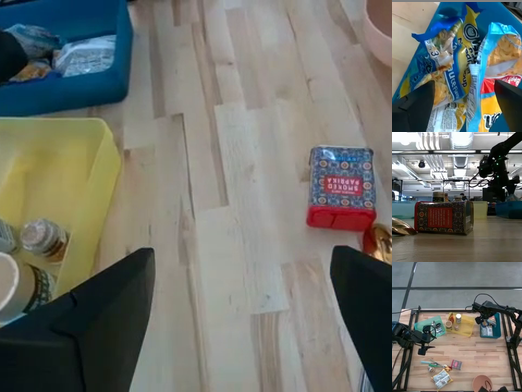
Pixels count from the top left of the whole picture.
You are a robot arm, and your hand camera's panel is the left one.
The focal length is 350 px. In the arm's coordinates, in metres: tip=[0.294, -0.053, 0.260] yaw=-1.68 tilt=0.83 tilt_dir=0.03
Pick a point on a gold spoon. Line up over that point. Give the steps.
Gold spoon: at (388, 244)
Spot straight below the gripper: (265, 340)
Error right in the picture: about 0.133 m
Error up in the picture: about 0.089 m
Picture right, in the arm's axes = (cos(yaw), sin(yaw)) = (cos(-1.68), sin(-1.68)) = (-0.109, -0.994)
Picture up, in the arm's axes = (-sin(yaw), cos(yaw)) = (0.994, -0.109)
Move = error right * picture right + error up * picture up = 0.133 * (-0.109, -0.994) + 0.089 * (0.994, -0.109) = (0.074, -0.142) m
New position = tip + move = (0.294, -0.053) + (0.074, -0.142) = (0.368, -0.195) m
Length of the move = sqrt(0.074^2 + (-0.142)^2) = 0.160 m
Lined up to begin with (within 0.02 m)? 0.160 >= 0.02, so no
